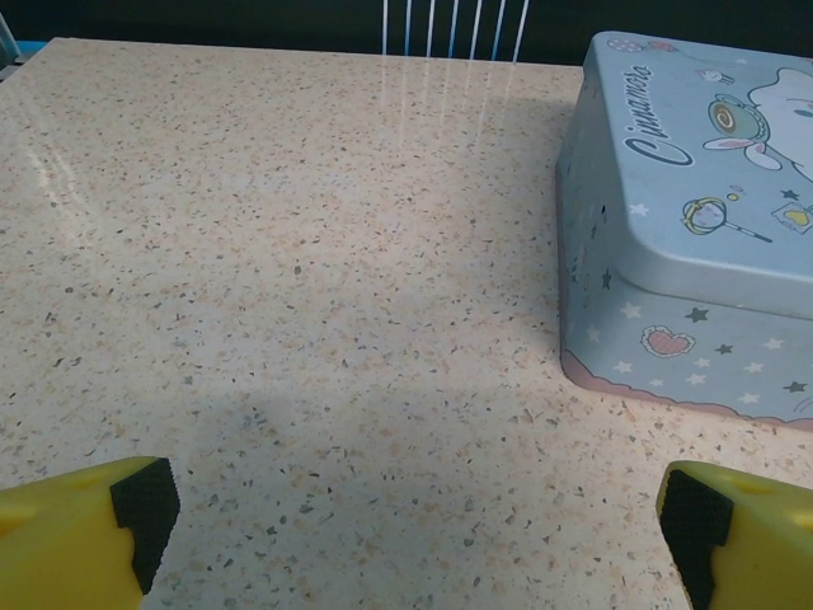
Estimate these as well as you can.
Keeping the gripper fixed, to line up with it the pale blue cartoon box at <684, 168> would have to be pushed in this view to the left.
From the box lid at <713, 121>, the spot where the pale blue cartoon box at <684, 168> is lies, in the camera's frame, 2.6 centimeters left, 2.5 centimeters down and 2.5 centimeters back.
